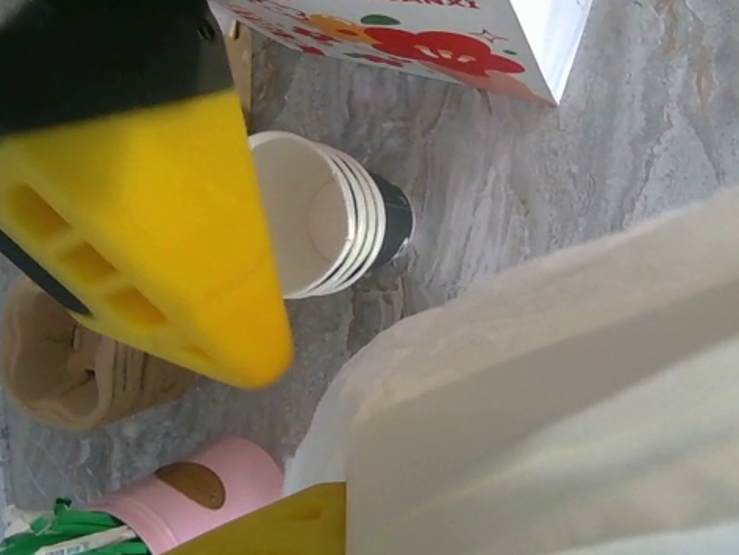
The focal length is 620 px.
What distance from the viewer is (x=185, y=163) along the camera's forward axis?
0.380 feet

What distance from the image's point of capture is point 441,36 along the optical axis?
30.0 centimetres

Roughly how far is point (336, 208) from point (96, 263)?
1.027ft

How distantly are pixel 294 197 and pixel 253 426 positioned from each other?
0.730ft

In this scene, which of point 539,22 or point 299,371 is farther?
point 299,371

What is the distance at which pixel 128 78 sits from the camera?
0.110 meters

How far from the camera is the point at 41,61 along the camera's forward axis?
0.096 meters

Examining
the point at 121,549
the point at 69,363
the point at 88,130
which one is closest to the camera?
the point at 88,130

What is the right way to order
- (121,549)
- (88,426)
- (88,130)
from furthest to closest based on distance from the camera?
(88,426), (121,549), (88,130)

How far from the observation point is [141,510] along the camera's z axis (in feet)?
1.284

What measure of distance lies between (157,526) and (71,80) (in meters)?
0.357

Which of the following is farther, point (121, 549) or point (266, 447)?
point (266, 447)

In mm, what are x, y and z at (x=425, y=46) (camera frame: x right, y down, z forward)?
(30, -123, 330)

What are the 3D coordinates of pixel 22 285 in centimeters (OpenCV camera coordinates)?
(-24.9, 0.6, 42.5)

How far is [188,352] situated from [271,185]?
0.264m

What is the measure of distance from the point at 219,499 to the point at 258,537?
0.402 meters

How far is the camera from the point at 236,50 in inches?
18.33

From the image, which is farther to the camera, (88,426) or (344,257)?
(88,426)

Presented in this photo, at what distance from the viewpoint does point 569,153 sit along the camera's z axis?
0.412 meters

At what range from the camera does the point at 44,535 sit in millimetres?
343

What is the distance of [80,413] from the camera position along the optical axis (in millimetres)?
412

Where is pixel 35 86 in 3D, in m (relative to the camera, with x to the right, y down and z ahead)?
(-0.053, -0.030, 0.094)

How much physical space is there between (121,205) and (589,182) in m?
0.363
